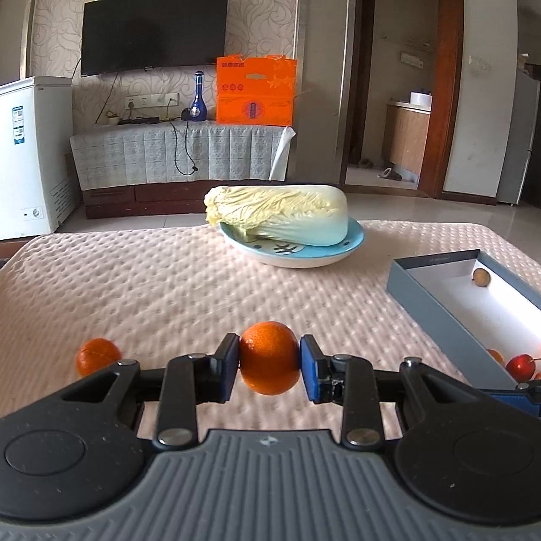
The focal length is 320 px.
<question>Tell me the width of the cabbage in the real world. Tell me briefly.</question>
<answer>Approximately 7.5 cm.</answer>
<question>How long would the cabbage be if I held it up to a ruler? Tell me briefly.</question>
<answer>19.4 cm or so.</answer>
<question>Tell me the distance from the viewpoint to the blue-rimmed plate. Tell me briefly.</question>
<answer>The depth is 37.4 cm.</answer>
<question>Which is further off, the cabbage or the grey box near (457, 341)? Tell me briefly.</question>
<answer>That would be the cabbage.</answer>
